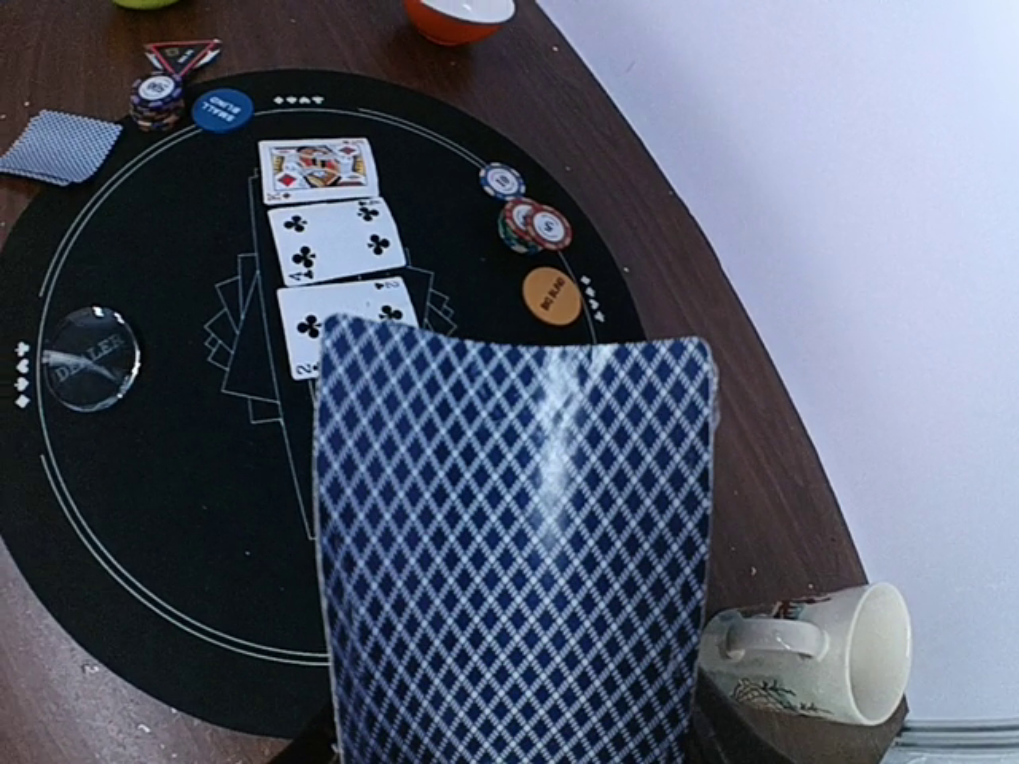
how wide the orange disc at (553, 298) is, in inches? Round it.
2 in.

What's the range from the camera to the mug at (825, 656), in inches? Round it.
10 in.

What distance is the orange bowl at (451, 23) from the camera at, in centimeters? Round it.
42 cm.

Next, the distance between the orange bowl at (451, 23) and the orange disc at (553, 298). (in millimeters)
280 mm.

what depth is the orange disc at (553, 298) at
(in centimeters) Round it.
40 cm.

